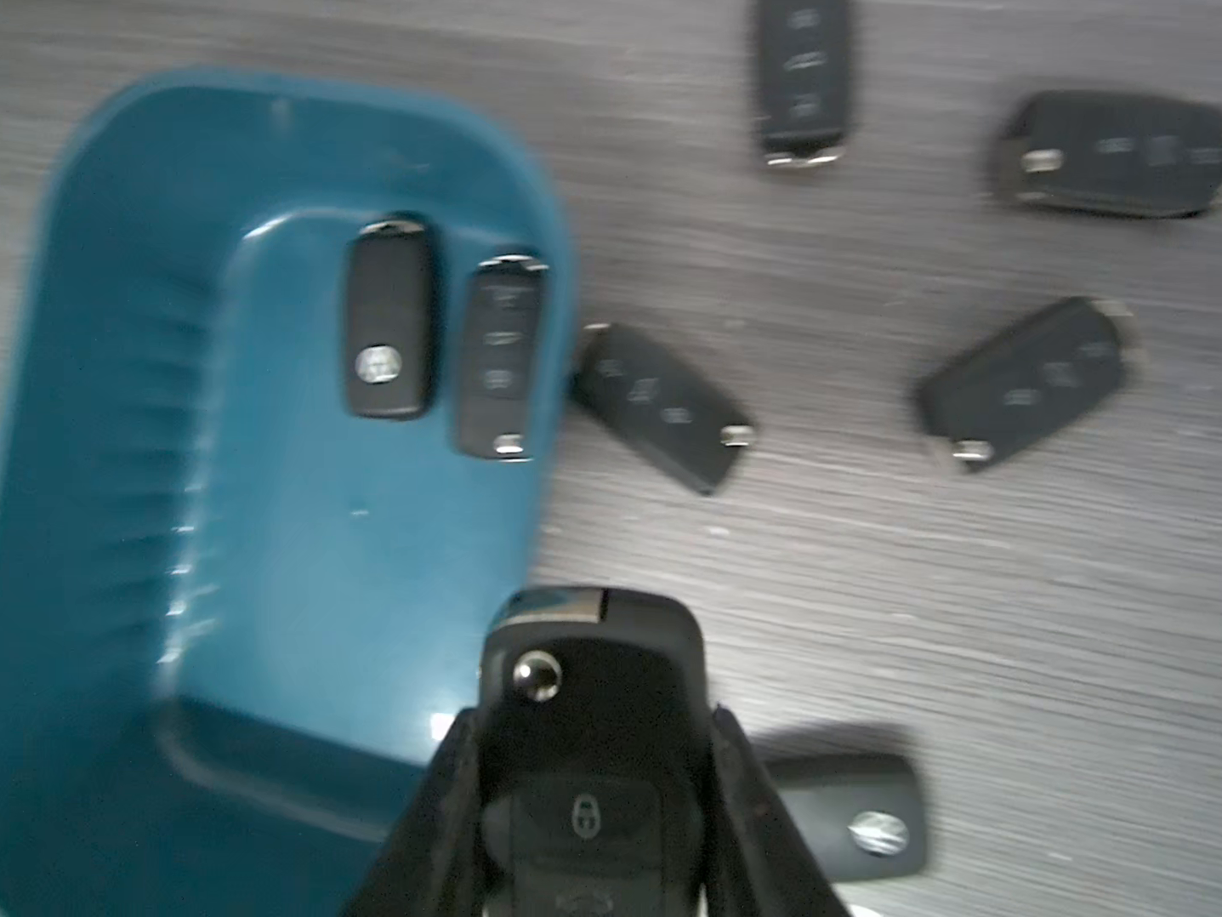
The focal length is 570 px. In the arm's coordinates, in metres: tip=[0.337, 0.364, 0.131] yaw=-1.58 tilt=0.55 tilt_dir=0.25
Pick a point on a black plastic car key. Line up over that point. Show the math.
Black plastic car key: at (592, 663)
Spot straight below the gripper: (617, 736)
Offset right in the picture ≈ 0.000 m
Offset up in the picture ≈ 0.017 m
Picture right, in the arm's axes = (cos(yaw), sin(yaw)) = (cos(-1.58), sin(-1.58)) = (-0.009, -1.000)
Picture up, in the arm's axes = (-sin(yaw), cos(yaw)) = (1.000, -0.009)
Move = offset right × picture right + offset up × picture up = 0.000 × (-0.009, -1.000) + 0.017 × (1.000, -0.009) = (0.017, 0.000) m
Goal = tip + move = (0.337, 0.364) + (0.017, 0.000) = (0.354, 0.364) m
Distance to move = √(0.017² + 0.000²) = 0.017 m
Lined up to begin with (within 0.02 m)? 0.017 < 0.02, so yes
